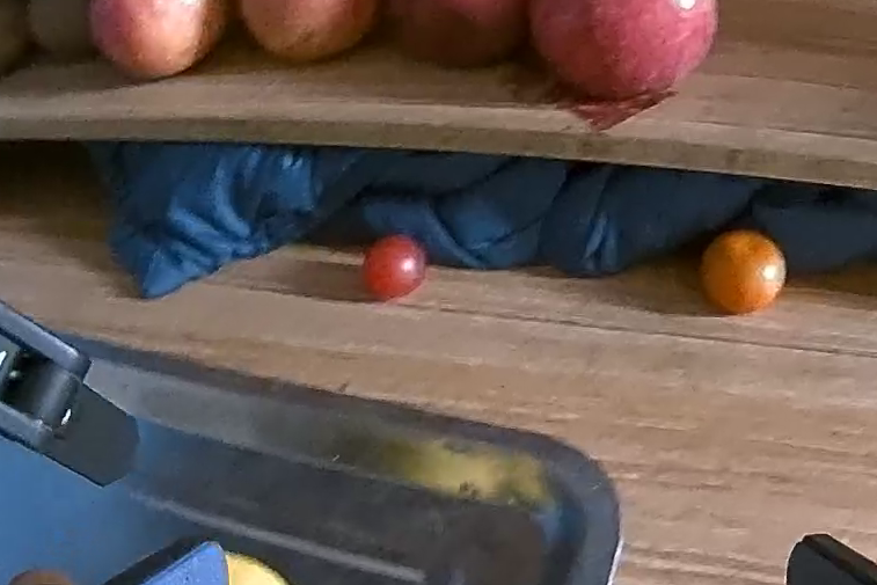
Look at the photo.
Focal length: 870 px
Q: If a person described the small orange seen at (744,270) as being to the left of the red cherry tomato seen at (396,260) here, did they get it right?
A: no
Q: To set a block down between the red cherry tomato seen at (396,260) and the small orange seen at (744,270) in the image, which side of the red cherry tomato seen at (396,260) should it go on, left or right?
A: right
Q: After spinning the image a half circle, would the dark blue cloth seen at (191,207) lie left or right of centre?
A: right
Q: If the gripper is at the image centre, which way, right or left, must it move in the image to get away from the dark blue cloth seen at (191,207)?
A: right
